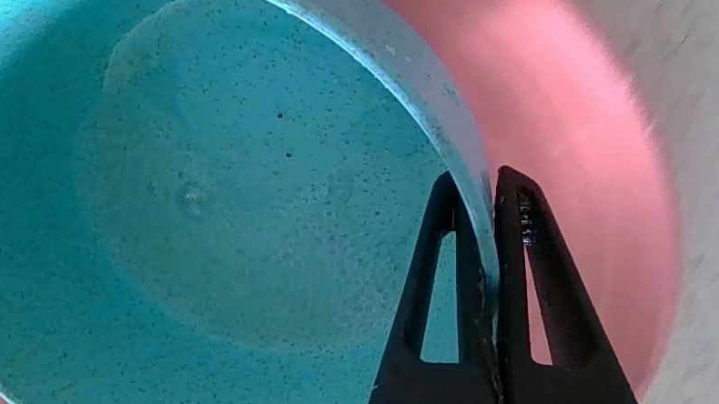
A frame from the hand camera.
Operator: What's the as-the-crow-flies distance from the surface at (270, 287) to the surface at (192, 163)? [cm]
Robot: Just about 4.5 centimetres.
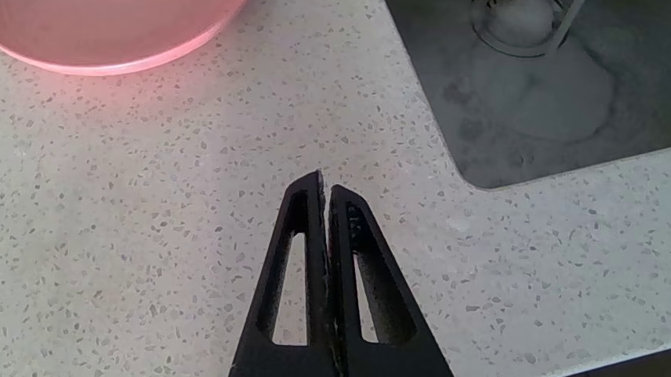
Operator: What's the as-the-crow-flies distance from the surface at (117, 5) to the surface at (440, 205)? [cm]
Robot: Just about 24.6 centimetres.
